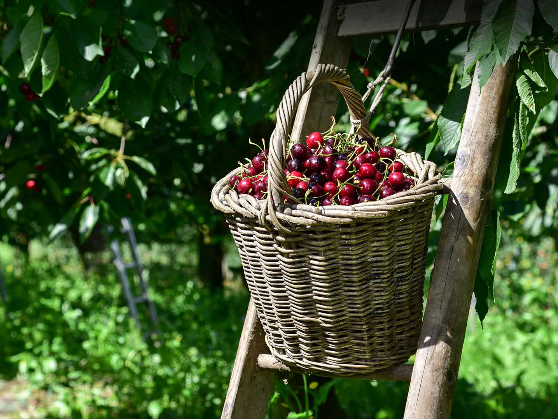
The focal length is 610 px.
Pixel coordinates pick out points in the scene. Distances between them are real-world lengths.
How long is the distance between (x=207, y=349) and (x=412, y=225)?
11.1 ft

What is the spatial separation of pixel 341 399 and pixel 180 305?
3.21 m

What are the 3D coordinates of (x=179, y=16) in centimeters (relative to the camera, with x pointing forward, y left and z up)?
(176, 29, 56)

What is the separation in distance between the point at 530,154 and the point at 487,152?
1.59m

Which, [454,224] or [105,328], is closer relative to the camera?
[454,224]

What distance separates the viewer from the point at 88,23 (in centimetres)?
152

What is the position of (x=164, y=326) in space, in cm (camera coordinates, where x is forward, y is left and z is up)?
(533, 100, -102)

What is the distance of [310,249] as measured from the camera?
3.42ft

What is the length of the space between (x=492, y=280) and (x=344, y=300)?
322 mm

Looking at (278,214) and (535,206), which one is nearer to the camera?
(278,214)

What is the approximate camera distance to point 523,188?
2.31 metres

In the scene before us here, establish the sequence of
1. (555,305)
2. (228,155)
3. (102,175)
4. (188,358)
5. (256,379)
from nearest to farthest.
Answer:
(256,379)
(102,175)
(228,155)
(188,358)
(555,305)

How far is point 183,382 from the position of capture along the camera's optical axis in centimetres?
353

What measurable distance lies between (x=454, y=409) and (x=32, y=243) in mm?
12724

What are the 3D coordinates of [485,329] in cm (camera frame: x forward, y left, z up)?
(526, -175, -101)

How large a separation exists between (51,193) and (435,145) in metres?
1.63

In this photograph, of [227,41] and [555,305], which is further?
[555,305]

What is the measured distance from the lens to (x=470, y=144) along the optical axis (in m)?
1.20

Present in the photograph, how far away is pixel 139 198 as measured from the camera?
6.82ft

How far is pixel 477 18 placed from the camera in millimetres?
1254

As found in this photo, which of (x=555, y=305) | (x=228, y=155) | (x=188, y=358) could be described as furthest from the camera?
(x=555, y=305)

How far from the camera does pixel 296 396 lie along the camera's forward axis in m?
1.74

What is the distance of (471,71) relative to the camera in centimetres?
130
